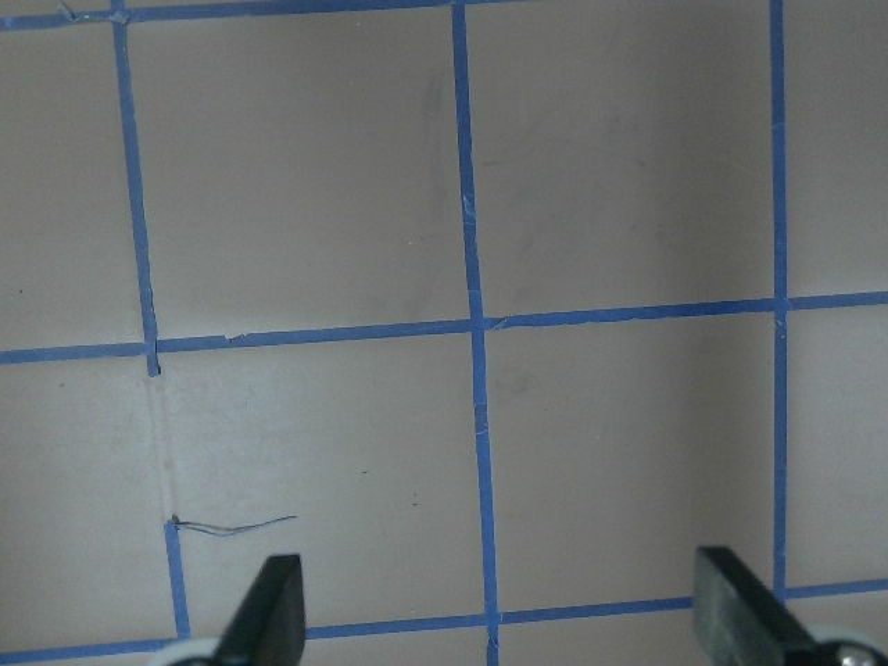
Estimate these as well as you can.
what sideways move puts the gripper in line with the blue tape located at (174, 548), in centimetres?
Left by 23 centimetres

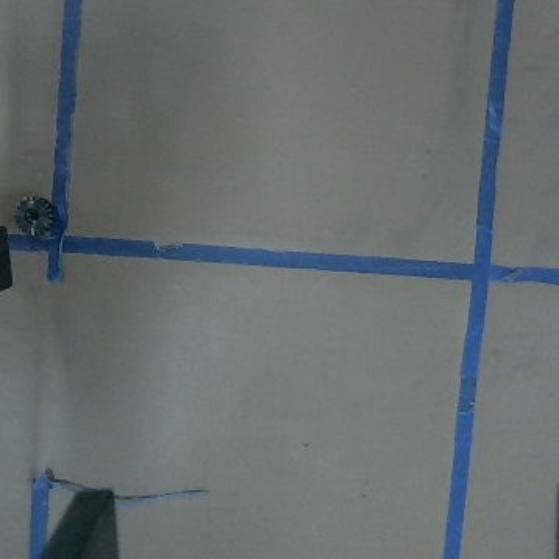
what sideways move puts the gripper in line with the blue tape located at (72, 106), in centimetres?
Left by 13 centimetres

